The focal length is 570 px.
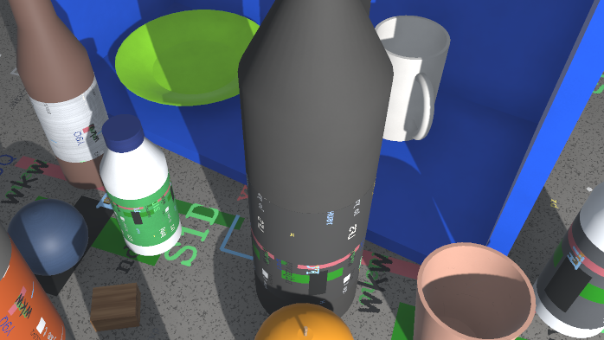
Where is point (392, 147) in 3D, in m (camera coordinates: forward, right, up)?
(0.585, 0.092, 0.023)

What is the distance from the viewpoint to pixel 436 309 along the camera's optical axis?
46.3 cm

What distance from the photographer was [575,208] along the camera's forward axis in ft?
1.826

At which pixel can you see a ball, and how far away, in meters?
[49, 235], 0.451 meters

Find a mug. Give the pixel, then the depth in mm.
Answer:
(413, 73), 527 mm

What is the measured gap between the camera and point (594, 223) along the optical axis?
39.3 cm

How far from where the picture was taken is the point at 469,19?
57.2 centimetres

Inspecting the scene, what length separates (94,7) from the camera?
63.7cm

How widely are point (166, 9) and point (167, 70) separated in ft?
0.450

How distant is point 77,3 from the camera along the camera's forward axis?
2.009ft

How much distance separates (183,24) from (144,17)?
58 millimetres

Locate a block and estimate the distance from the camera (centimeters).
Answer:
[115,307], 45.3 centimeters

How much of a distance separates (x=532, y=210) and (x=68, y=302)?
0.435 m

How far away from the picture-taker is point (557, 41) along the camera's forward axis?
0.543 m

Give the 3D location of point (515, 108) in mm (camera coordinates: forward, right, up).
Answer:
(613, 225, 65)

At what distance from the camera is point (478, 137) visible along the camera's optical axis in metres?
0.596

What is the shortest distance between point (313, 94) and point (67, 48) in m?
0.270

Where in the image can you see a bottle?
[312, 137]
